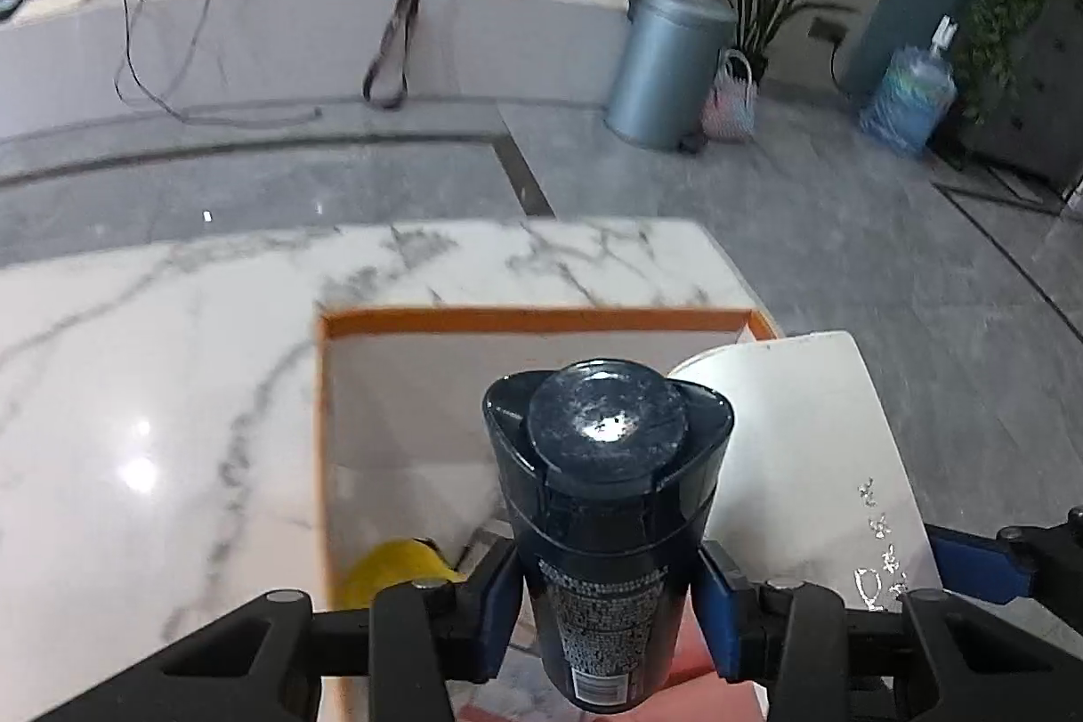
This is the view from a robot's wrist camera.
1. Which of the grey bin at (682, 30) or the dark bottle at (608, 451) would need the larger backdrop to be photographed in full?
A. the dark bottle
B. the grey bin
B.
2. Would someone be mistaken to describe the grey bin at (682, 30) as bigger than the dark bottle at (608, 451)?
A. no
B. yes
A.
